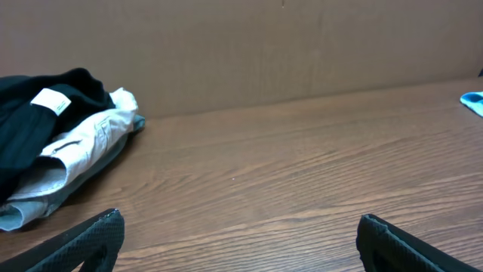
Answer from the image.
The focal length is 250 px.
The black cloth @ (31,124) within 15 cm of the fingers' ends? no
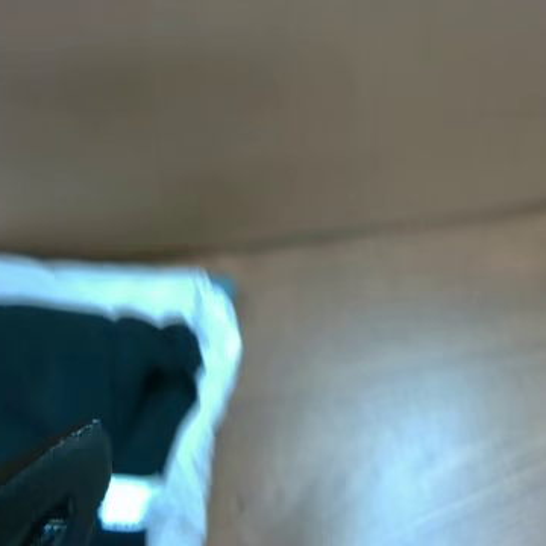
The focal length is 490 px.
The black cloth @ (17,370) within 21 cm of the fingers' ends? no
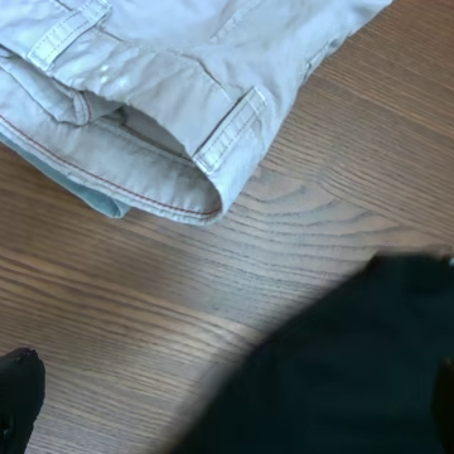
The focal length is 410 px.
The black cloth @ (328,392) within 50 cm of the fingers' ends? yes
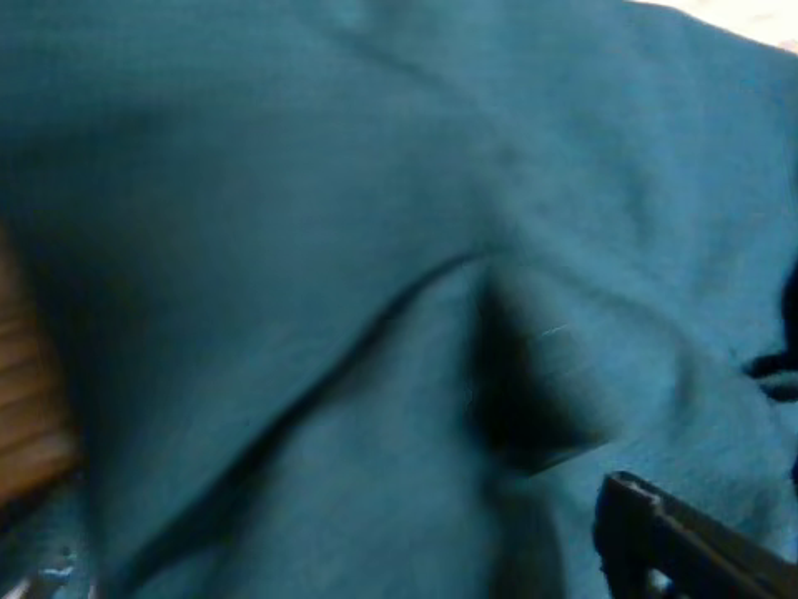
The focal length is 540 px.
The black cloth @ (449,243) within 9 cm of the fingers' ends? yes
